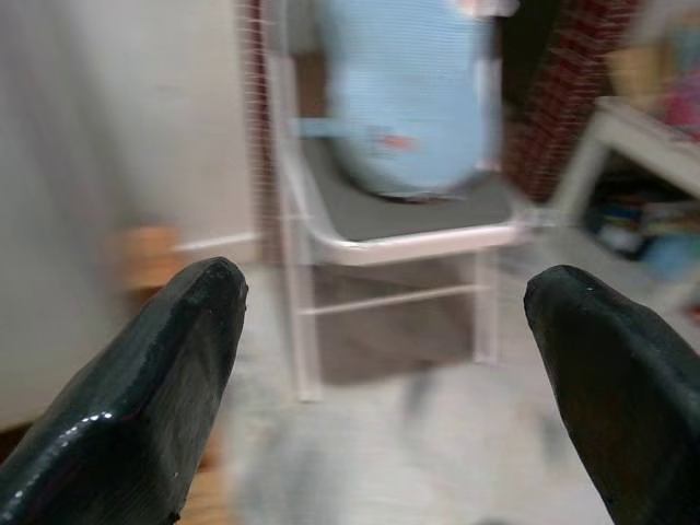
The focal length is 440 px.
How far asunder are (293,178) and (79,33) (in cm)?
46.3

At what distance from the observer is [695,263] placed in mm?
1100

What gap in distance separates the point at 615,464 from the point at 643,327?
23 millimetres

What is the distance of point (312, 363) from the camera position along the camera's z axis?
3.031 ft

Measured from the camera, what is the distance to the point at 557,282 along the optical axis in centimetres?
9.1

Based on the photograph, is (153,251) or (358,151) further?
(153,251)

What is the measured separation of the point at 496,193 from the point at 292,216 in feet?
1.253

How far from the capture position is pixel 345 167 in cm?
78.0

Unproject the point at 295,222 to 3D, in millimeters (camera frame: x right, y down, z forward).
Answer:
(-100, -63, 829)

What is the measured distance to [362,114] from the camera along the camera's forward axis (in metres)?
0.741

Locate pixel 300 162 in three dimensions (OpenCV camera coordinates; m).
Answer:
(-0.094, -0.180, 0.847)

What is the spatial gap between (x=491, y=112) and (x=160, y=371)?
2.885 ft

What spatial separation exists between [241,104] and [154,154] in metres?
0.212

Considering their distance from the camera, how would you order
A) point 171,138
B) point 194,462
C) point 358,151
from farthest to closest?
point 171,138 > point 358,151 > point 194,462

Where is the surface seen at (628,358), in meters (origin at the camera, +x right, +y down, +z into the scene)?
(0.043, 0.016, 0.068)

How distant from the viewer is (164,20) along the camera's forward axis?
81.5cm

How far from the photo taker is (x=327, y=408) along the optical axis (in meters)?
0.921

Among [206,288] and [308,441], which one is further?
[308,441]

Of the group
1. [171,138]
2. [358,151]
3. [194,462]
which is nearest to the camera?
[194,462]

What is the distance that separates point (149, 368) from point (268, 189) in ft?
3.303

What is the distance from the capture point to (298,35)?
79.5 cm

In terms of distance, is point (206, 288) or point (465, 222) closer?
point (206, 288)

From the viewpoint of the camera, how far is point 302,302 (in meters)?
0.871
